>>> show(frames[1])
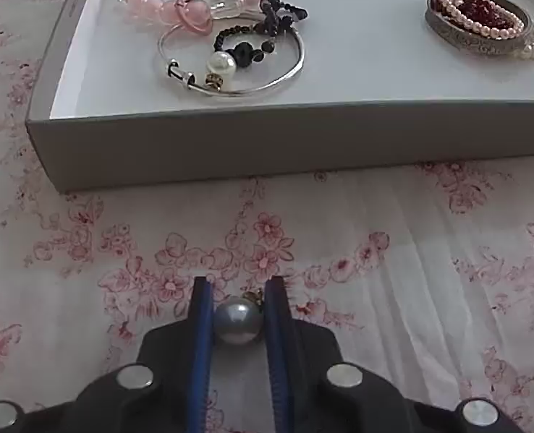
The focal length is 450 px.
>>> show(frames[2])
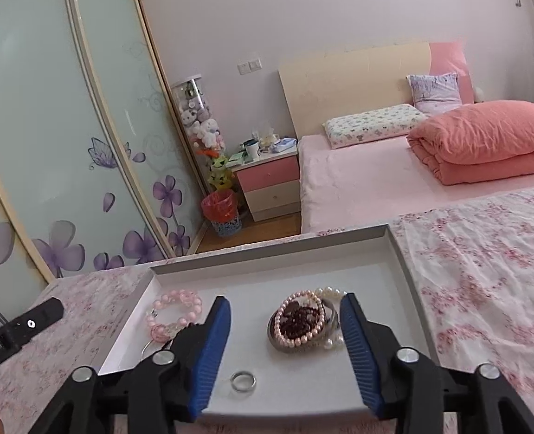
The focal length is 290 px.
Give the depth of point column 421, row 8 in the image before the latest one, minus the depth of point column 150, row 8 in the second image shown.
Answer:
-149.5 cm
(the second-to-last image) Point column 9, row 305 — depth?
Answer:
12.1 cm
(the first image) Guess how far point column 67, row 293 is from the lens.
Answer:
12.6 cm
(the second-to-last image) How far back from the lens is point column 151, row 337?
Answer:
9.3 cm
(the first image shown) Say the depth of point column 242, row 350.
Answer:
12.1 cm
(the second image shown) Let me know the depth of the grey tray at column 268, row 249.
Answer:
34.1 cm
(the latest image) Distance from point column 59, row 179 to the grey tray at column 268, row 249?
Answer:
116.3 cm
